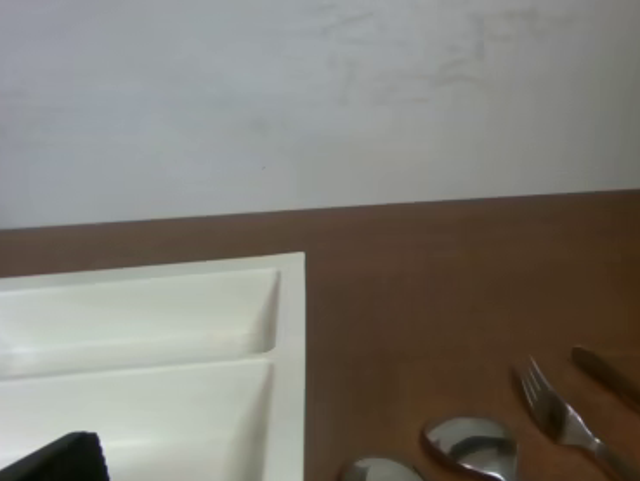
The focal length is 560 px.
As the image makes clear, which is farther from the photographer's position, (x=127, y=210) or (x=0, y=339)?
(x=127, y=210)

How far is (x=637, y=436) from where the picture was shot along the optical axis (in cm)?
30.3

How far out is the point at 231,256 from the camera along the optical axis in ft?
1.789

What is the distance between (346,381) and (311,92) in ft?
1.025

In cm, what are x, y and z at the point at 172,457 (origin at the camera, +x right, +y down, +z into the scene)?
(-8.3, 12.4, 32.6)

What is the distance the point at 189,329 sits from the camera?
43.0 cm

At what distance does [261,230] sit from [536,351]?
12.31 inches

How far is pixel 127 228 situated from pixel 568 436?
1.594 ft

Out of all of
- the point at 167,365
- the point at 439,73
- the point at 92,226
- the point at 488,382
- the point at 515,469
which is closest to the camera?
the point at 515,469

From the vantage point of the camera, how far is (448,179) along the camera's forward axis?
60.6 centimetres

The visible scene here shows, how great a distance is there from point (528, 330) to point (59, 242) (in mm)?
472

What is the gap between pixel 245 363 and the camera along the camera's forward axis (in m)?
0.321

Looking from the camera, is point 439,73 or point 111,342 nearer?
point 111,342

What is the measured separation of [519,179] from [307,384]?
362mm

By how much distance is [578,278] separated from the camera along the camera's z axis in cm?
45.6

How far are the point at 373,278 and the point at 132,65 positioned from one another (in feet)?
1.030

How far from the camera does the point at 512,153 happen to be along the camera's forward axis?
0.590m

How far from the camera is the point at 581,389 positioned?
340 millimetres

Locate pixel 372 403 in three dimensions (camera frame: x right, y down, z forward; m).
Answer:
(0.033, 0.103, 0.351)

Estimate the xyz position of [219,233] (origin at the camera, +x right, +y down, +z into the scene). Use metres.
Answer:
(-0.102, -0.007, 0.591)

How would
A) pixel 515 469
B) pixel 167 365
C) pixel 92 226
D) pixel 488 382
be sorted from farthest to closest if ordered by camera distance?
pixel 92 226, pixel 488 382, pixel 167 365, pixel 515 469

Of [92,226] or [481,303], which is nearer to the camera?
[481,303]

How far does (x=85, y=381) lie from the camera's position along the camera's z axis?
32.7cm
